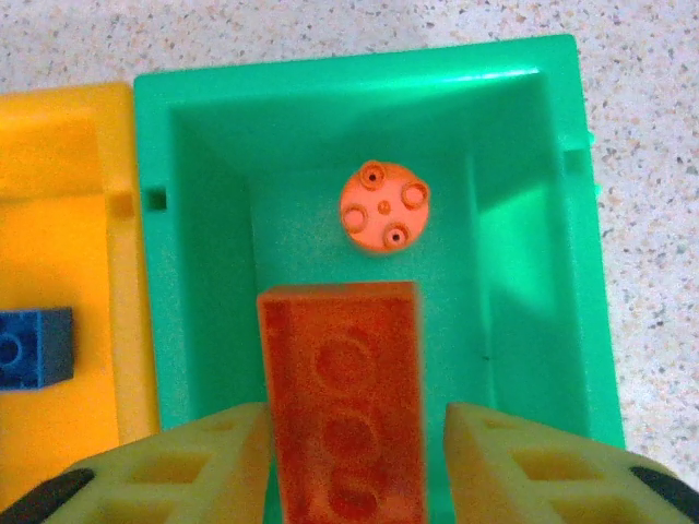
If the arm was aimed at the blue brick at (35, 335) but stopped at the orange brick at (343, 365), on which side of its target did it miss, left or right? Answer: Right
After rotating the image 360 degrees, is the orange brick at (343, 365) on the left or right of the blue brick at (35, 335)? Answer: Right
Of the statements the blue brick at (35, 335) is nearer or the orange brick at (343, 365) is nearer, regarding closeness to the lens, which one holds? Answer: The orange brick is nearer
